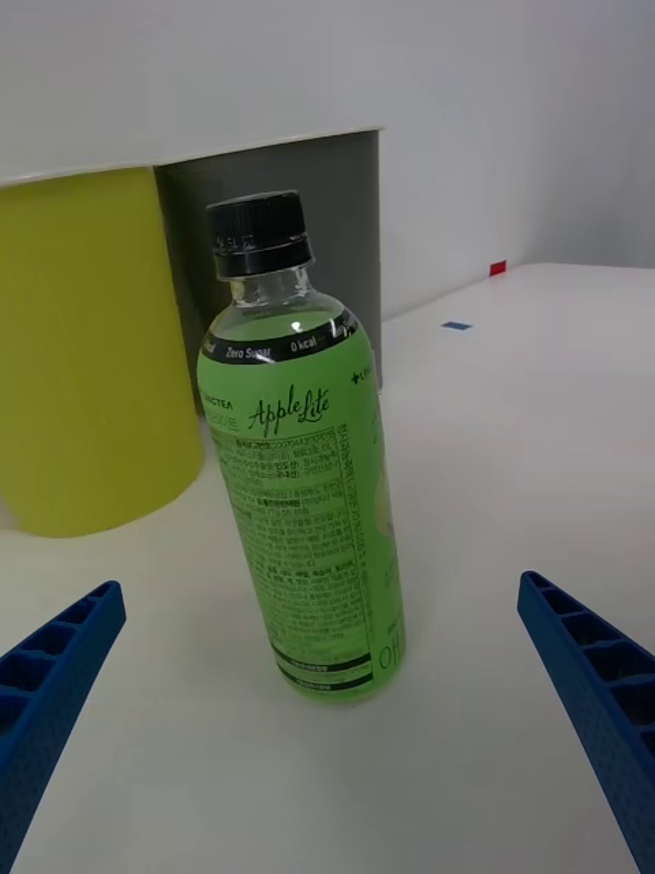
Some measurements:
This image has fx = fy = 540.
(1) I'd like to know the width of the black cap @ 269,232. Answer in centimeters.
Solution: roughly 3 centimeters
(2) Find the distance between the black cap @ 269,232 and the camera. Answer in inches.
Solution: roughly 6 inches
